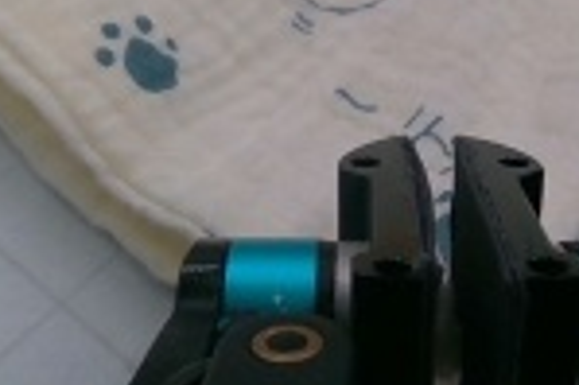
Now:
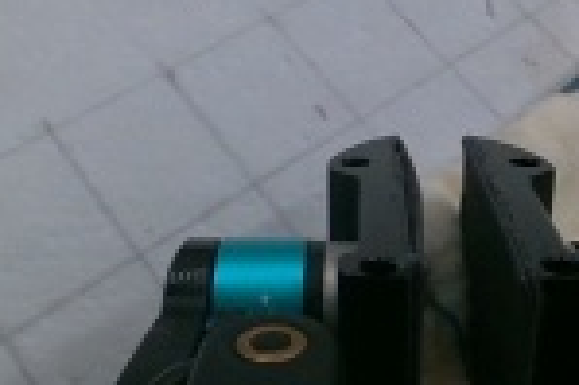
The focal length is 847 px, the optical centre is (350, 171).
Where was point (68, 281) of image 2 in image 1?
out of view
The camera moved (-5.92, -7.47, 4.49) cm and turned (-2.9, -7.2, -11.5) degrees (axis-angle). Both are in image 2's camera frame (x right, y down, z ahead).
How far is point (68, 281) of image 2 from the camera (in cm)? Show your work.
Same point in image 1: out of view, so can't triangulate
Depth: about 11.3 cm
